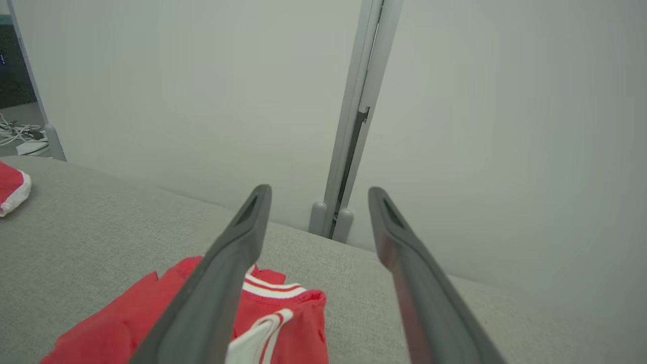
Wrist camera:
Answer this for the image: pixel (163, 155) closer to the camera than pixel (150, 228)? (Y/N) N
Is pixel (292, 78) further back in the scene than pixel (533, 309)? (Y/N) Y
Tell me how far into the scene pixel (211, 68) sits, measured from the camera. ~21.9 inches
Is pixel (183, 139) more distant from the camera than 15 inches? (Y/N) Y
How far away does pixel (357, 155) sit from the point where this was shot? ~22.0 inches
